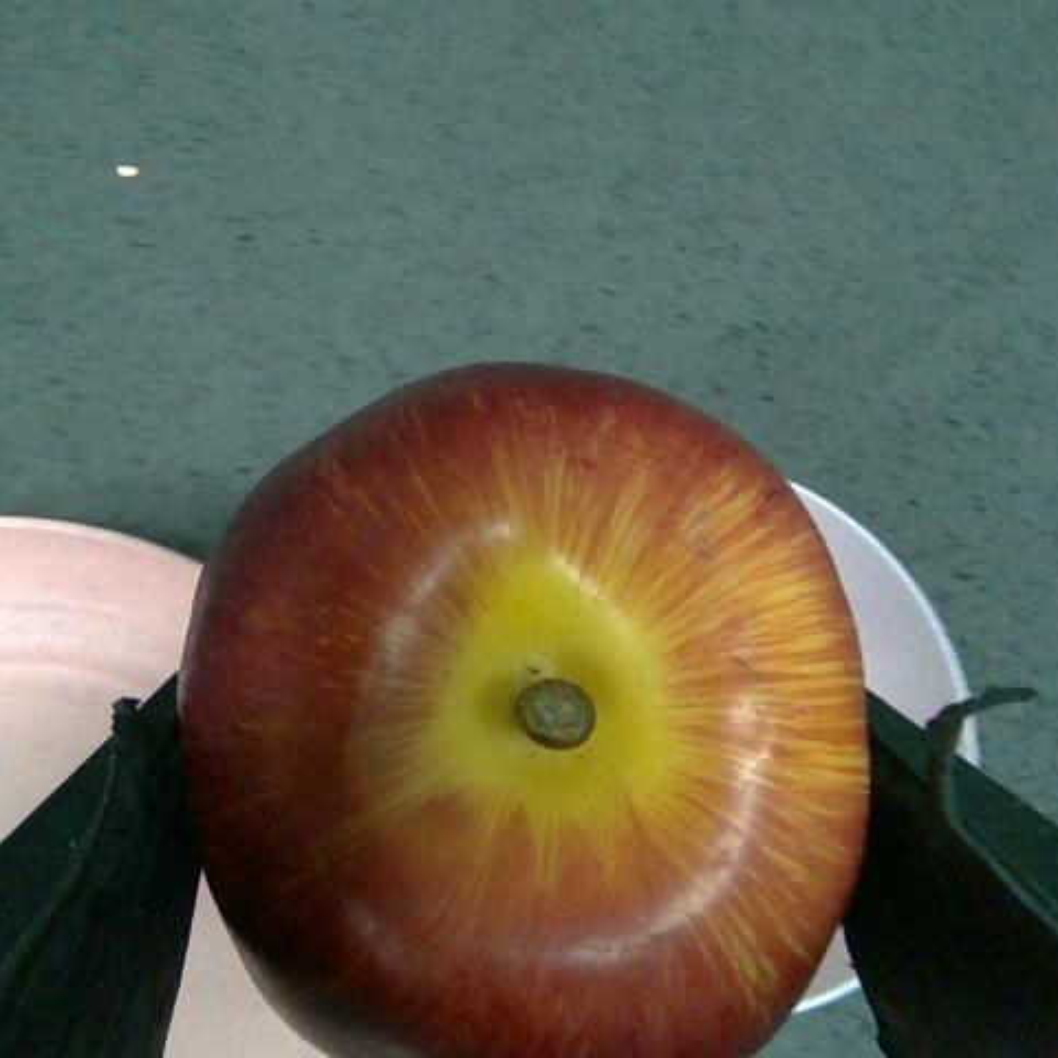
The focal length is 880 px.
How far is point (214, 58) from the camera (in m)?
0.306
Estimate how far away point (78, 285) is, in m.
0.266
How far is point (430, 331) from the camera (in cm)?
27.1
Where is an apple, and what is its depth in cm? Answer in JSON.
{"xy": [521, 704], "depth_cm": 7.6}
